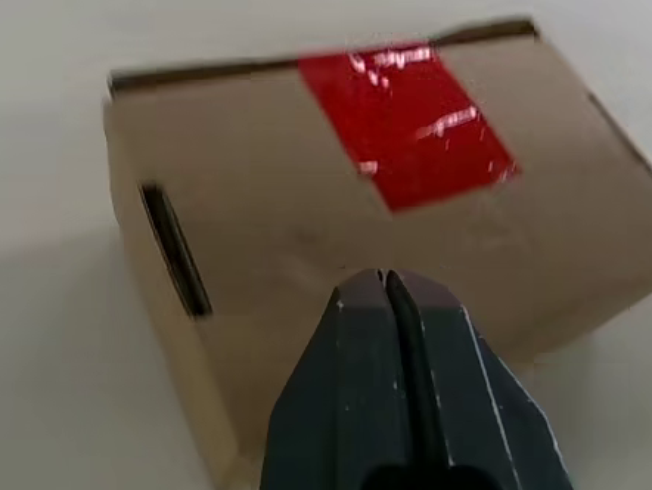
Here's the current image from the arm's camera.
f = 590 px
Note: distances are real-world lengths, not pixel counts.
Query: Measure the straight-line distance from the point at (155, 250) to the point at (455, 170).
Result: about 7.1 cm
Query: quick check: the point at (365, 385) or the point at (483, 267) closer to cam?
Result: the point at (365, 385)
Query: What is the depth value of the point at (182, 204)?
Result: about 11.9 cm
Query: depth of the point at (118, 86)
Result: about 13.2 cm
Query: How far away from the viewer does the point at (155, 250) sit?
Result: about 11.8 cm
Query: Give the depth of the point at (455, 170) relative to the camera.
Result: about 13.9 cm
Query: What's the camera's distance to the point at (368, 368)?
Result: about 6.5 cm
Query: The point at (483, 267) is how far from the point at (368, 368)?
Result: about 6.9 cm
